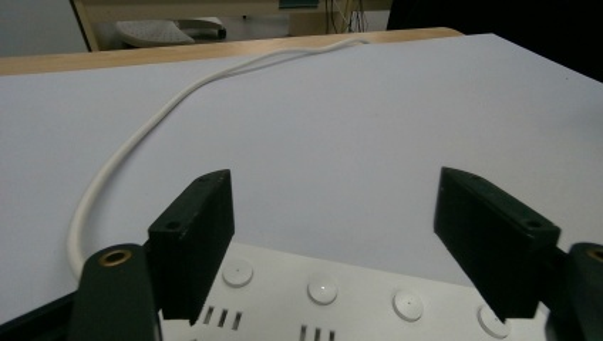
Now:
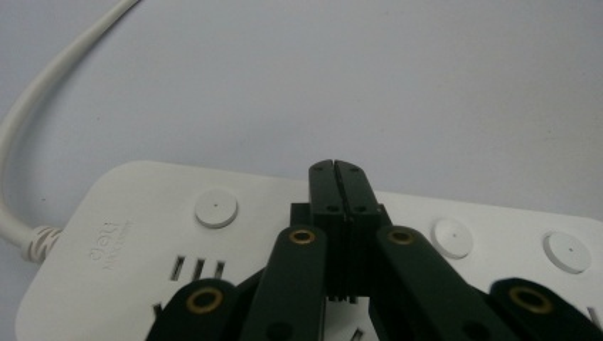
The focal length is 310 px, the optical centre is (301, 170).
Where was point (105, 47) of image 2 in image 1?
[154, 135]
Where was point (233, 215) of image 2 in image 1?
[250, 278]
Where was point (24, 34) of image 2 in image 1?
[95, 123]
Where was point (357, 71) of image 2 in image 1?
[350, 163]
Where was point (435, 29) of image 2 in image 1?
[416, 129]
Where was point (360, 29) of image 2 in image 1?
[354, 127]
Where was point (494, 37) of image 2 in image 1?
[463, 138]
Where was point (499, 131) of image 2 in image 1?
hidden
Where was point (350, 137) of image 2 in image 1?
[341, 218]
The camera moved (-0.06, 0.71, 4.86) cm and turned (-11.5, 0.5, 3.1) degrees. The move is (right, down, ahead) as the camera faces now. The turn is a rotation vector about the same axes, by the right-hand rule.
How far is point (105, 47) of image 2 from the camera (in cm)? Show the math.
Same point in image 1: (154, 135)
Lens distortion: small
Without the rotation = (154, 135) rotated by (11.5, -0.5, -3.1) degrees = (141, 78)
Disparity in x = 141 - 105 = 36 px
Pixels from centre = 141 - 301 = -160 px
Depth = (focal length * move right - pixels from centre * move ahead) / disparity = (310 * (-0.06) - (-160) * 4.86) / 36 = (-18.6 - (-777.6)) / 36 = 759 / 36 = 21.1 cm
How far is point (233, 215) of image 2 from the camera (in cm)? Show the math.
Same point in image 1: (250, 278)
Lens distortion: small
Without the rotation = (250, 278) rotated by (11.5, -0.5, -3.1) degrees = (254, 215)
Disparity in x = 254 - 233 = 21 px
Pixels from centre = 254 - 301 = -47 px
Depth = (focal length * move right - pixels from centre * move ahead) / disparity = (310 * (-0.06) - (-47) * 4.86) / 21 = (-18.6 - (-228.42)) / 21 = 209.82 / 21 = 10.0 cm
